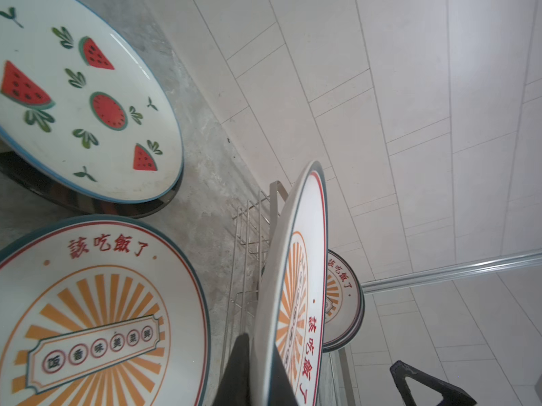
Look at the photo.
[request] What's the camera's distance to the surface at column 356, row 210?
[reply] The surface at column 356, row 210 sits about 73.6 centimeters away.
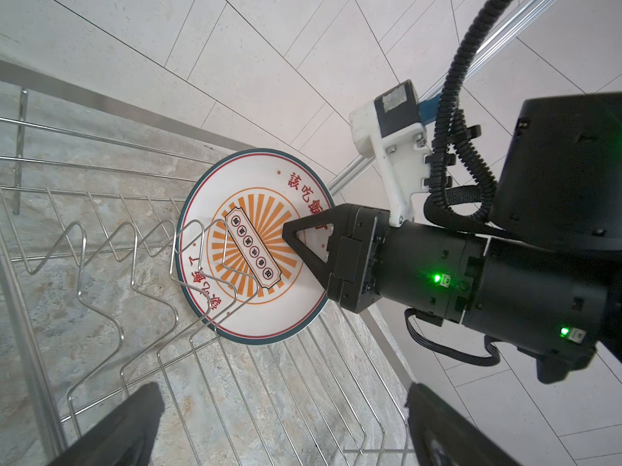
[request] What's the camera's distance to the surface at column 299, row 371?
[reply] The surface at column 299, row 371 sits about 34.5 centimeters away.
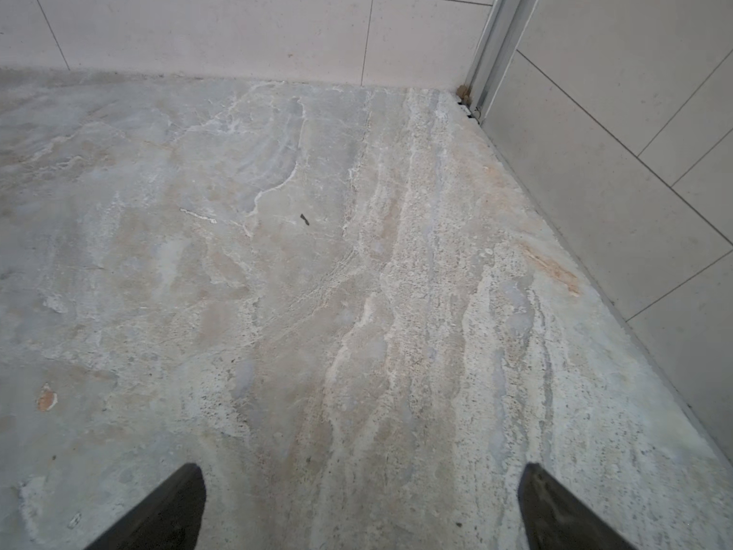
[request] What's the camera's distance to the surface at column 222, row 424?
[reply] The surface at column 222, row 424 sits about 14.6 centimeters away.
